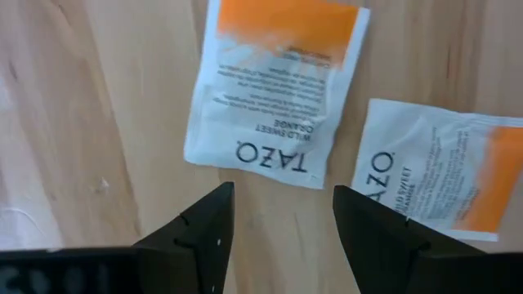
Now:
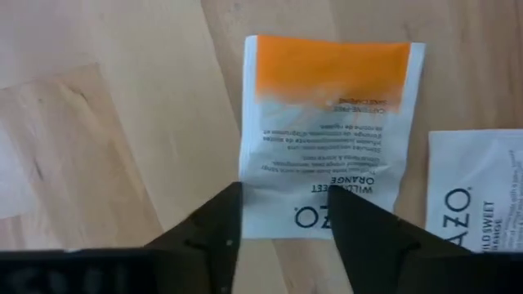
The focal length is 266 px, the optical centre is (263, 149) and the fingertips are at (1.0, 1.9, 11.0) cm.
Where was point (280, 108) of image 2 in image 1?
[236, 45]
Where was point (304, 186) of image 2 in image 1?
[249, 123]
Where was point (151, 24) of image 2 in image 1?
out of view
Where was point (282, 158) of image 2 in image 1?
[232, 93]
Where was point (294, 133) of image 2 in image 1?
[245, 71]
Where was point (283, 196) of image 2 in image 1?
[228, 129]
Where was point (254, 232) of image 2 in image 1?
[198, 158]
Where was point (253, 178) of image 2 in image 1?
[204, 108]
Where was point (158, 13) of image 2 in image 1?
out of view
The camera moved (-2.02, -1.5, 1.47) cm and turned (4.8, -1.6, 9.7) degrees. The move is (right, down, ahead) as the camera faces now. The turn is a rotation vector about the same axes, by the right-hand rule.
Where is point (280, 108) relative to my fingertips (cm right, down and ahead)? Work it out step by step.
In image 1: (236, 45)
Lens distortion: small
Without the rotation = (236, 45) rotated by (-4.8, 1.6, -9.7) degrees = (229, 75)
Disparity in x = 229 - 280 = -51 px
Pixels from centre = 229 - 263 = -34 px
Depth = (focal length * move right - pixels from centre * move ahead) / disparity = (266 * (-2.02) - (-34) * 1.47) / (-51) = (-537.32 - (-49.98)) / (-51) = -487.34 / (-51) = 9.6 cm
Right of the camera = (x - centre x) * depth / focal length = (280 - 263) * 9.6 / 266 = 0.6 cm
Down from the camera = (y - centre y) * depth / focal length = (108 - 149) * 9.6 / 266 = -1.5 cm
Offset = (right, down, depth) - fingertips = (0.6, -1.5, 9.6) - (1.0, 1.9, 11.0) = (-0.4, -3.4, -1.4) cm
Between the fingers? no
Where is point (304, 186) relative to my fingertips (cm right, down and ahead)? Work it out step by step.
In image 1: (249, 123)
Lens distortion: small
Without the rotation = (249, 123) rotated by (-4.8, 1.6, -9.7) degrees = (254, 147)
Disparity in x = 254 - 304 = -50 px
Pixels from centre = 254 - 263 = -9 px
Depth = (focal length * move right - pixels from centre * move ahead) / disparity = (266 * (-2.02) - (-9) * 1.47) / (-50) = (-537.32 - (-13.23)) / (-50) = -524.09 / (-50) = 10.5 cm
Right of the camera = (x - centre x) * depth / focal length = (304 - 263) * 10.5 / 266 = 1.6 cm
Down from the camera = (y - centre y) * depth / focal length = (186 - 149) * 10.5 / 266 = 1.5 cm
Offset = (right, down, depth) - fingertips = (1.6, 1.5, 10.5) - (1.0, 1.9, 11.0) = (0.6, -0.4, -0.5) cm
Between the fingers? yes
